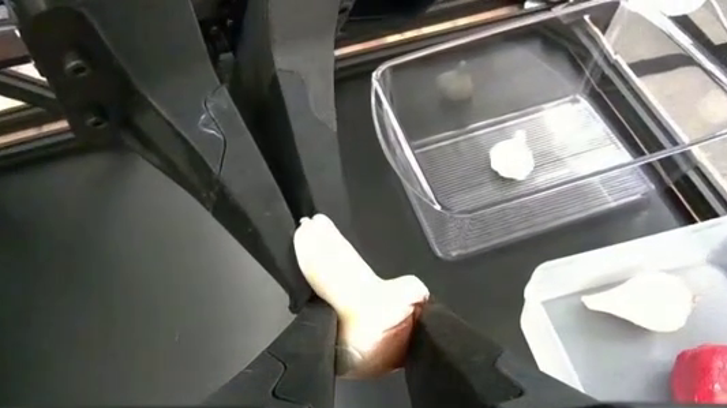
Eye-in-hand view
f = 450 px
(1) How far back from the lens is the red pepper @ (x=722, y=375)?
1) 0.264 m
2) 0.187 m
Solution: 1
(2) How far back from the lens is the white garlic @ (x=512, y=161)?
1) 3.589 m
2) 0.414 m
3) 1.748 m
4) 0.851 m
Solution: 2
(3) Before I pick it up, is the white garlic @ (x=512, y=161) wider than 0.03 m?
1) Yes
2) No
Solution: 1
